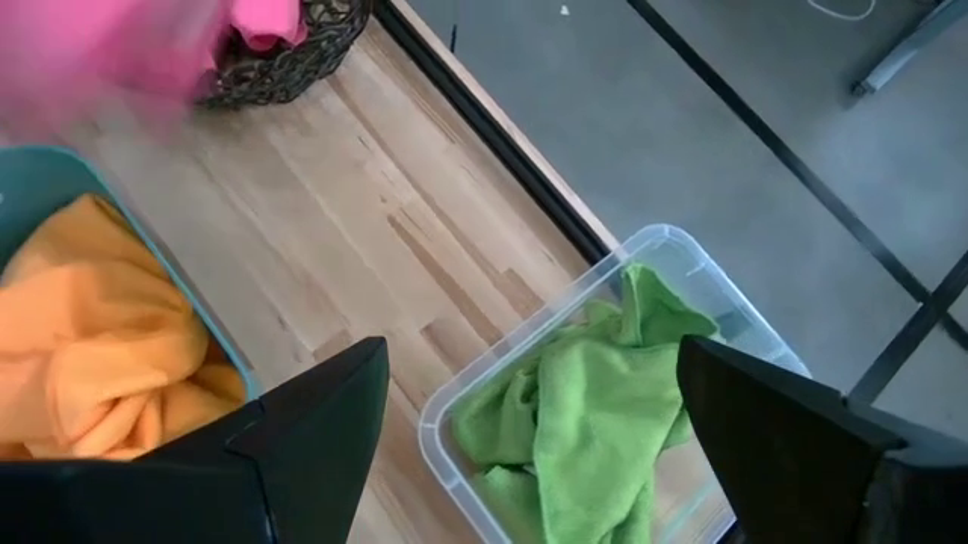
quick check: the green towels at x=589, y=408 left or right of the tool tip Right.
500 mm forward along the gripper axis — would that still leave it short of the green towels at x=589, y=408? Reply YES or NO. NO.
